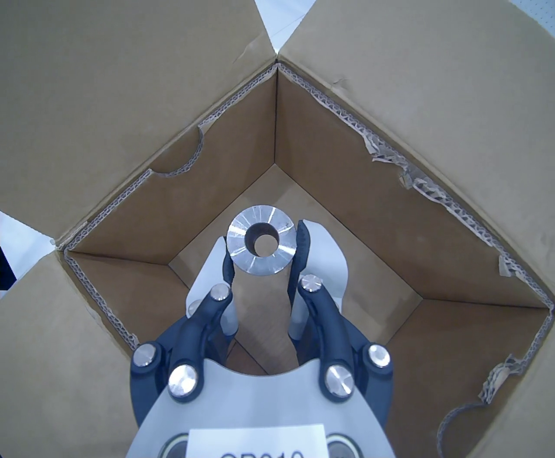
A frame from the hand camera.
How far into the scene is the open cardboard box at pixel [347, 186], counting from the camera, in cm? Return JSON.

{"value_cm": 22.2}

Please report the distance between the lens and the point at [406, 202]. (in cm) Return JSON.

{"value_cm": 17.6}

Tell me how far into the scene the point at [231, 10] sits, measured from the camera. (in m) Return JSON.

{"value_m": 0.131}

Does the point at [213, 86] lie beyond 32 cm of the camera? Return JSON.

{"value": false}

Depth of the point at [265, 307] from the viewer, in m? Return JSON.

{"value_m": 0.284}

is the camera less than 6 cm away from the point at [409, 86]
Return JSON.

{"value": false}

